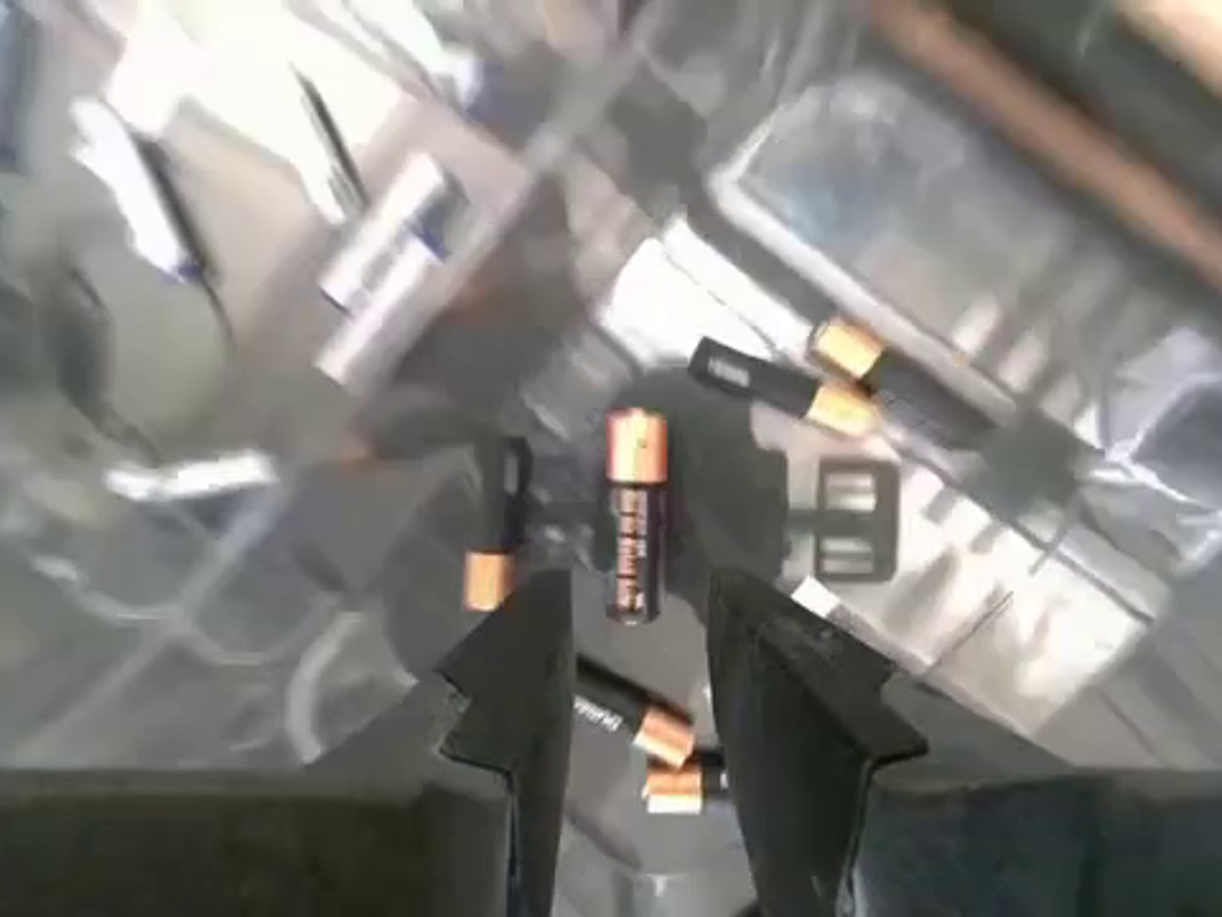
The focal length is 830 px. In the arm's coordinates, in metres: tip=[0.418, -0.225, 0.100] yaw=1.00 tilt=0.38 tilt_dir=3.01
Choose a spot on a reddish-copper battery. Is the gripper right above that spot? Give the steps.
Reddish-copper battery: at (637, 431)
Where the gripper would land: (656, 539)
Offset right in the picture ≈ -0.005 m
Offset up in the picture ≈ 0.024 m
Picture right, in the arm's axes = (cos(yaw), sin(yaw)) = (cos(1.00), sin(1.00)) = (0.540, 0.841)
Picture up, in the arm's axes = (-sin(yaw), cos(yaw)) = (-0.841, 0.540)
Move = offset right · picture right + offset up · picture up = -0.005 · (0.540, 0.841) + 0.024 · (-0.841, 0.540) = (-0.023, 0.009) m
Goal = tip + move = (0.418, -0.225) + (-0.023, 0.009) = (0.395, -0.216) m
Length of the move = √((-0.023)² + 0.009²) = 0.025 m
Lined up (within 0.02 m)? 0.025 ≥ 0.02, so no
